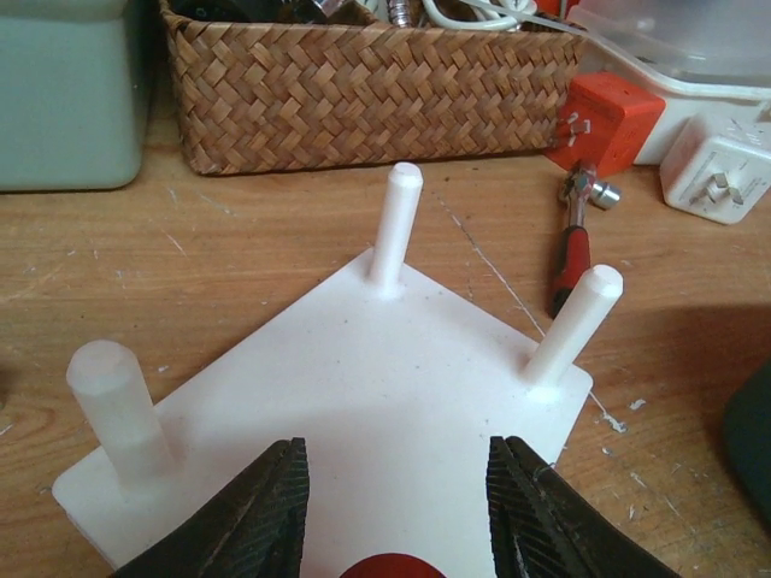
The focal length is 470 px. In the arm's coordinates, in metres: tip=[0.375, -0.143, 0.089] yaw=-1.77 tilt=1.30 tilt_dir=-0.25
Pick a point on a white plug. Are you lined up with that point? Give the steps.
White plug: at (716, 167)
Going straight down, the gripper lands at: (362, 561)
Error right in the picture ≈ 0.230 m
Error up in the picture ≈ 0.254 m
Picture right, in the arm's axes = (cos(yaw), sin(yaw)) = (cos(-1.77), sin(-1.77)) = (-0.198, -0.980)
Picture up, in the arm's axes = (-sin(yaw), cos(yaw)) = (0.980, -0.198)
Move = error right × picture right + error up × picture up = 0.230 × (-0.198, -0.980) + 0.254 × (0.980, -0.198) = (0.203, -0.276) m
Goal = tip + move = (0.375, -0.143) + (0.203, -0.276) = (0.578, -0.419) m
Distance to move = √(0.203² + (-0.276)²) = 0.343 m
Lined up (within 0.02 m)? 0.343 ≥ 0.02, so no
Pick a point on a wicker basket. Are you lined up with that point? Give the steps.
Wicker basket: at (274, 96)
Going straight down, the gripper lands at: (362, 561)
Error right in the picture ≈ -0.066 m
Error up in the picture ≈ 0.210 m
Picture right, in the arm's axes = (cos(yaw), sin(yaw)) = (cos(-1.77), sin(-1.77)) = (-0.198, -0.980)
Picture up, in the arm's axes = (-sin(yaw), cos(yaw)) = (0.980, -0.198)
Move = error right × picture right + error up × picture up = -0.066 × (-0.198, -0.980) + 0.210 × (0.980, -0.198) = (0.219, 0.023) m
Goal = tip + move = (0.375, -0.143) + (0.219, 0.023) = (0.594, -0.120) m
Distance to move = √(0.219² + 0.023²) = 0.220 m
Lined up (within 0.02 m)? 0.220 ≥ 0.02, so no
